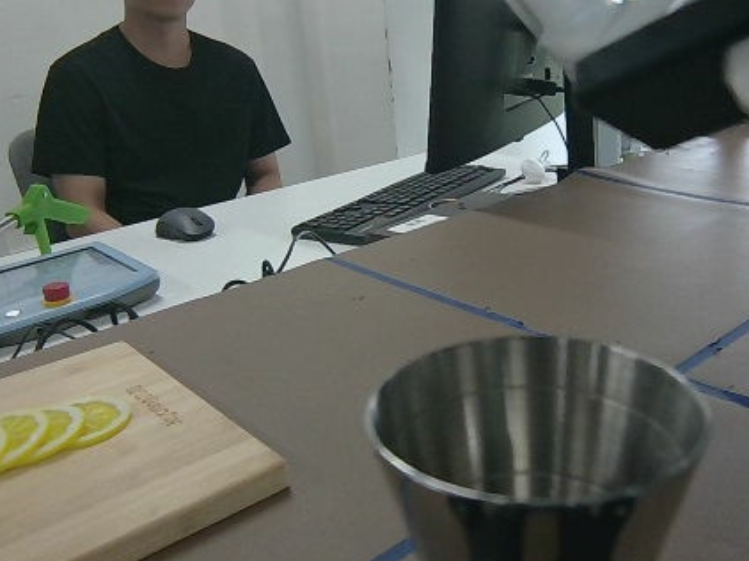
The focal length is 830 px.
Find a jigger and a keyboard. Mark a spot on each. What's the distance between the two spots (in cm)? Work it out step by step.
Jigger: at (520, 535), depth ≈ 19.1 cm
Keyboard: at (366, 210), depth ≈ 130.6 cm
Difference across the image ≈ 21.2 cm
Depth difference = 130.6 − 19.1 = 111.5 cm
Straight-line distance = √(difference across the image² + depth difference²) = √(21.2² + 111.5²) = 113.5 cm
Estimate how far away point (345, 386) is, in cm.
56.4
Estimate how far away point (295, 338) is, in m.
0.644
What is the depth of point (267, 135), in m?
1.860
